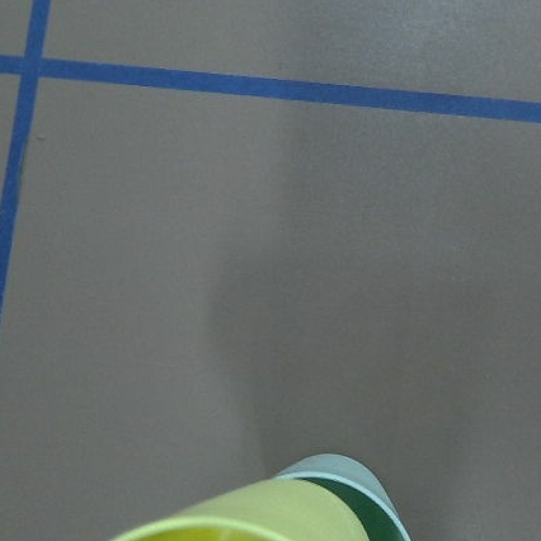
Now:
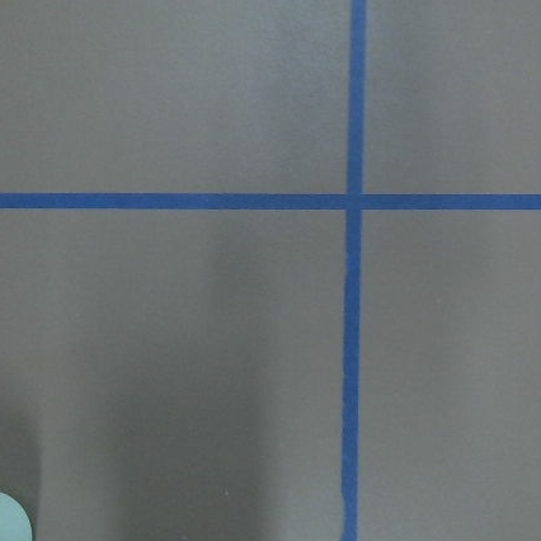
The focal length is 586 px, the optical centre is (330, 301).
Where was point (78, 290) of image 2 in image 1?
[458, 217]
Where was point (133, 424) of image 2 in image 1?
[514, 391]
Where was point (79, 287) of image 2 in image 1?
[459, 215]
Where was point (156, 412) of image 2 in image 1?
out of view
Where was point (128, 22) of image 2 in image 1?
out of view
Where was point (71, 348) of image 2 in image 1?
[444, 288]
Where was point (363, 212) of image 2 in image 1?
out of view
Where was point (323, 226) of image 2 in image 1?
out of view
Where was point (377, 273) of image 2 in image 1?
out of view
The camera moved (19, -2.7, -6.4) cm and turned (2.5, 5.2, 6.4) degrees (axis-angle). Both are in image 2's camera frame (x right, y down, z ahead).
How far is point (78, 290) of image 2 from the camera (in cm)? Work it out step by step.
Match in image 1: (458, 217)
Lens distortion: small
Corrected for the turn = (458, 217) rotated by (-2.5, -5.2, -6.4) degrees = (394, 233)
Parallax in x = 394 - 78 = 316 px
Pixels from centre = 394 - 330 = 64 px
Depth = (focal length * move right - pixels from centre * move ahead) / parallax = (586 * 19 - 64 * (-6.4)) / 316 = (11134 - (-409.6)) / 316 = 11543.6 / 316 = 36.5 cm
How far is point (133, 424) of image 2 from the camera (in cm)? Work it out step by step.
Match in image 1: (514, 391)
Lens distortion: small
Corrected for the turn = (514, 391) rotated by (-2.5, -5.2, -6.4) degrees = (468, 397)
Parallax in x = 468 - 133 = 335 px
Pixels from centre = 468 - 330 = 138 px
Depth = (focal length * move right - pixels from centre * move ahead) / parallax = (586 * 19 - 138 * (-6.4)) / 335 = (11134 - (-883.2)) / 335 = 12017.2 / 335 = 35.9 cm
